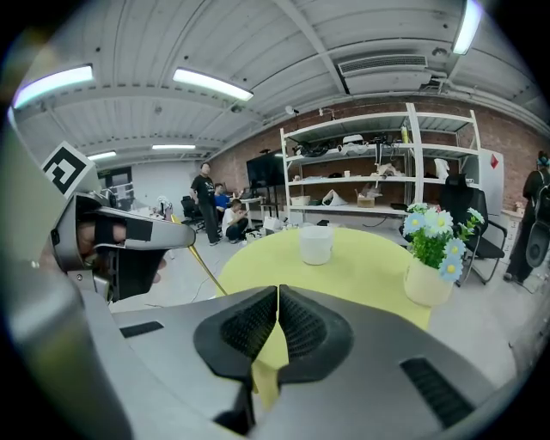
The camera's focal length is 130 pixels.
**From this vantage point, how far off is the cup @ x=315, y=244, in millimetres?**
342 millimetres

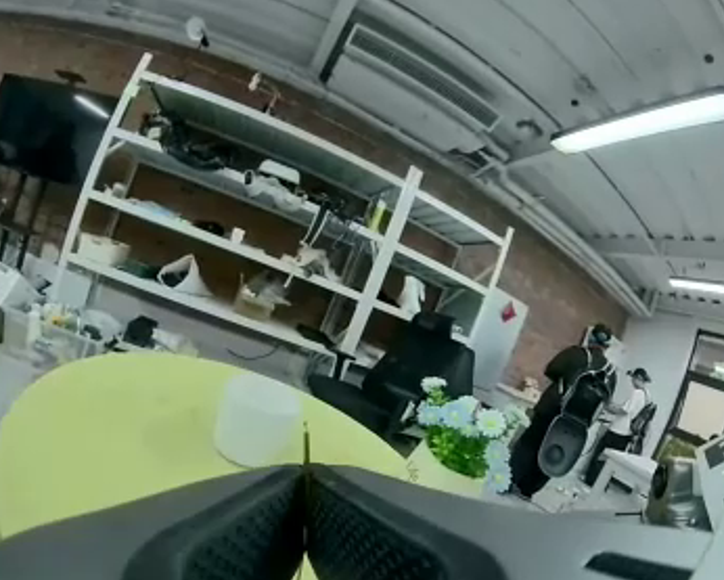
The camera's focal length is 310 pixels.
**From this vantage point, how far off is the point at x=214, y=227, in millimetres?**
1935 millimetres

